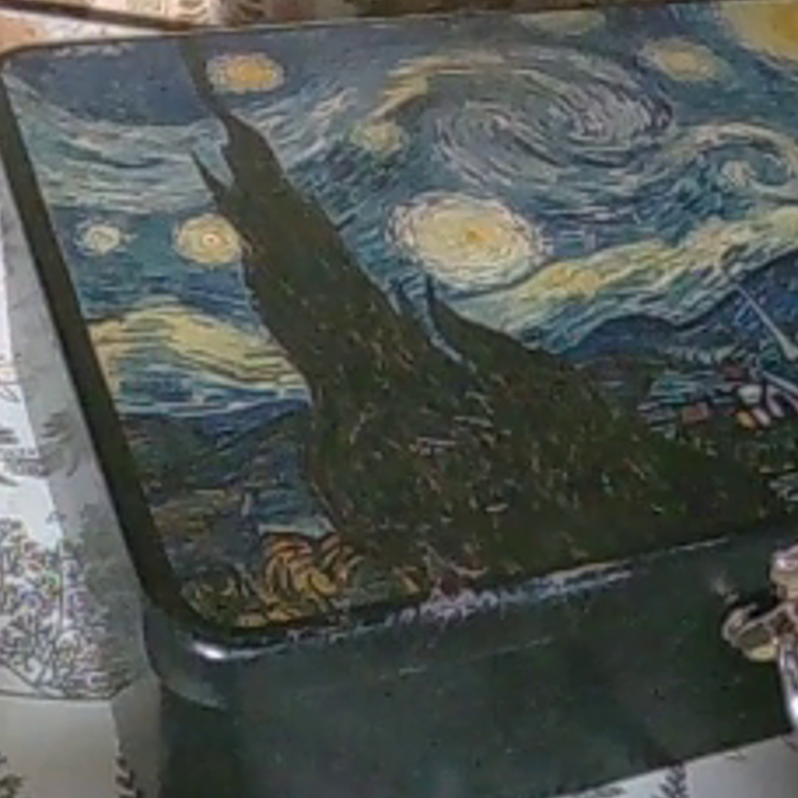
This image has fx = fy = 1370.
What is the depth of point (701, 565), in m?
0.24
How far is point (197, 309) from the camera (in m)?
0.26
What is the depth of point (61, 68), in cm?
30.9
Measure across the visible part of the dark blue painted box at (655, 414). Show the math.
Real size ≈ 18.8 cm
Endpoints: (545, 15), (745, 740)
Apparent size = √((745 - 545)² + (740 - 15)²) = 752 px
